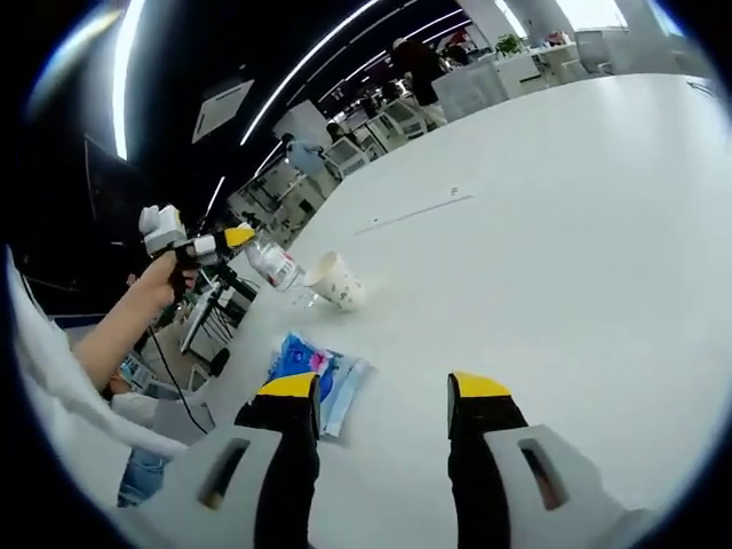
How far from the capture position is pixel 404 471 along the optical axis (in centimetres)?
15.6

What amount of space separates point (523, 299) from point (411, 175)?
50.8 cm

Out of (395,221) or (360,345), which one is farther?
(395,221)

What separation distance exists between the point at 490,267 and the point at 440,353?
11.6 centimetres

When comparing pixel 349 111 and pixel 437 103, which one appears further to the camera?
pixel 349 111

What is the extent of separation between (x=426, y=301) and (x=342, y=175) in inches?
125.13

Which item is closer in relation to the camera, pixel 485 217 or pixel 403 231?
pixel 485 217

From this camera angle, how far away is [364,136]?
334.1 cm

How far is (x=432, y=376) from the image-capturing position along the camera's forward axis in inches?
8.44

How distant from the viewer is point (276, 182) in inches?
194.01

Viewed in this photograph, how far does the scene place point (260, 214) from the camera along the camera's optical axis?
504.1cm

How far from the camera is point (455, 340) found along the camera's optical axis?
0.228m

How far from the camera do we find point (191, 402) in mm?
591

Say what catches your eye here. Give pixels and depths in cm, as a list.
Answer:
- blue packet (332, 384): 27.7 cm
- paper cup (337, 281): 33.9 cm

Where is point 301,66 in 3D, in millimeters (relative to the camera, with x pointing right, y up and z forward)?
(-1398, 3658, 3097)

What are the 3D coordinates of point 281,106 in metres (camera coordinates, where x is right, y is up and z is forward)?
(-2.331, 3.893, 4.570)

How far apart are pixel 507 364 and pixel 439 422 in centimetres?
7.8

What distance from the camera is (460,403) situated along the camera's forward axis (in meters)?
0.077
